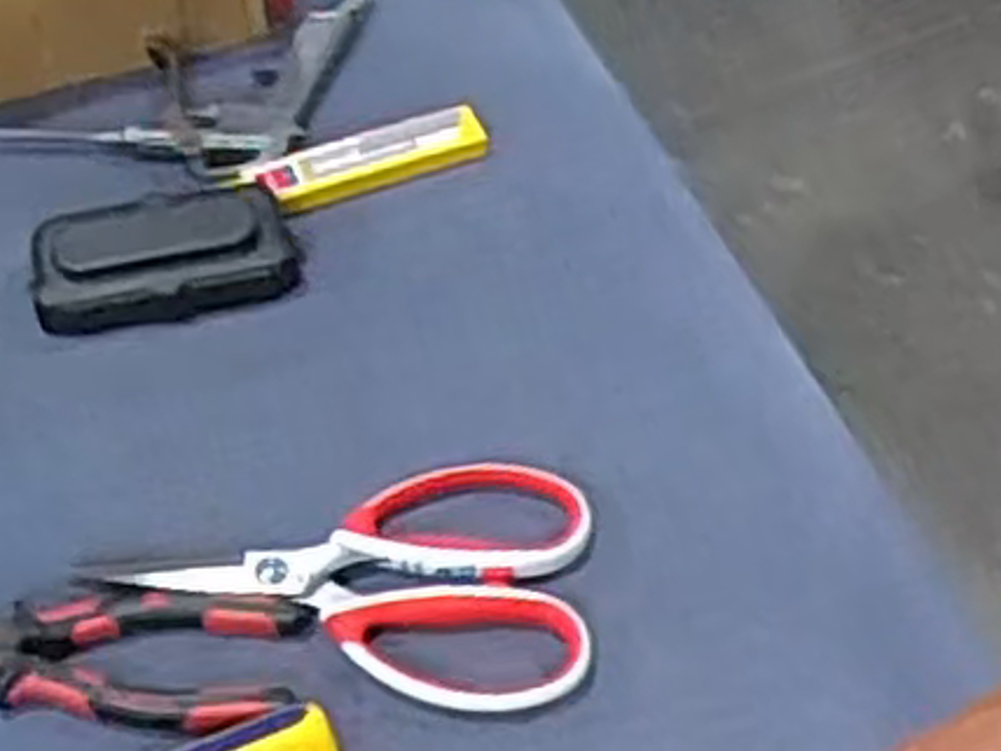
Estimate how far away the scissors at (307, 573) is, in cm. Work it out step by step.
Edge pixels: (85, 570), (569, 567)
Actual span across the view ≈ 17.7 cm
Span in pixels = sqrt((569 - 85)^2 + (570 - 567)^2) = 484 px
Focal length ≈ 1590 px
Depth = focal length * actual span / span in pixels = 1590 * 17.7 / 484 = 58.1 cm
